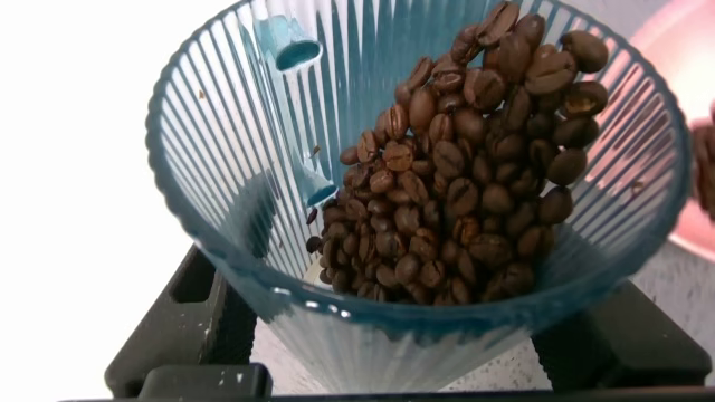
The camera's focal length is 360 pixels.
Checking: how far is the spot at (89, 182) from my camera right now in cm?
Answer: Approximately 39.0 cm
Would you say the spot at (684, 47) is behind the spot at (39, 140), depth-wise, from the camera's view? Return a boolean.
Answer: False
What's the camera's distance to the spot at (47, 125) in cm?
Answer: Approximately 37.0 cm
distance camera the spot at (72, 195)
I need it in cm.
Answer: Approximately 39.2 cm
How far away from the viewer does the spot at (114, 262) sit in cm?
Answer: Approximately 40.9 cm
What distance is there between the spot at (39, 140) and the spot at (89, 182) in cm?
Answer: Approximately 6.2 cm
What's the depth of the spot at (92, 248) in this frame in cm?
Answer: Approximately 40.4 cm
